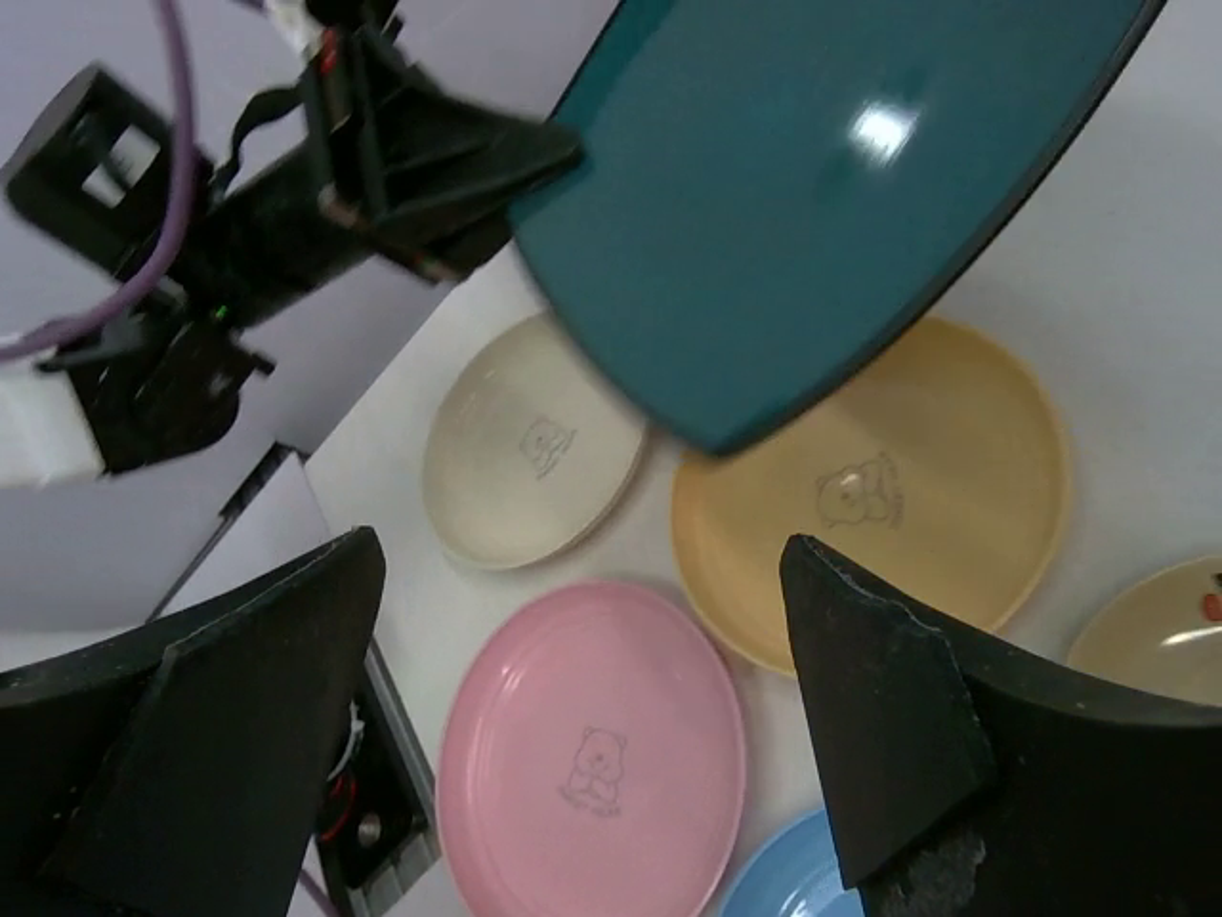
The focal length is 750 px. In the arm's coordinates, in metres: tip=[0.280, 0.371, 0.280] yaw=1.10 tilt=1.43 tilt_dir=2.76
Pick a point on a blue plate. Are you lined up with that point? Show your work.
Blue plate: at (791, 877)
Going straight down, the gripper lands at: (904, 744)
Offset right in the picture ≈ -0.057 m
Offset up in the picture ≈ -0.053 m
Picture right, in the arm's axes = (cos(yaw), sin(yaw)) = (cos(1.10), sin(1.10)) = (0.454, 0.891)
Picture up, in the arm's axes = (-sin(yaw), cos(yaw)) = (-0.891, 0.454)
Move = offset right × picture right + offset up × picture up = -0.057 × (0.454, 0.891) + (-0.053) × (-0.891, 0.454) = (0.021, -0.075) m
New position = tip + move = (0.280, 0.371) + (0.021, -0.075) = (0.301, 0.296) m
Distance to move = √(0.021² + (-0.075)²) = 0.078 m
Lined up (within 0.02 m)? 0.078 ≥ 0.02, so no
